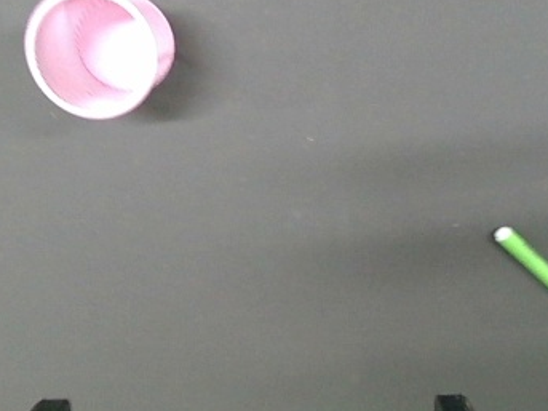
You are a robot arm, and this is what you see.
depth at the point at column 176, row 90 = 0.538 m.
depth at the point at column 393, row 59 = 0.526 m.
depth at the point at column 69, row 77 = 0.479 m.
depth at the point at column 29, row 287 = 0.600 m.
depth at the point at column 288, row 187 = 0.564 m.
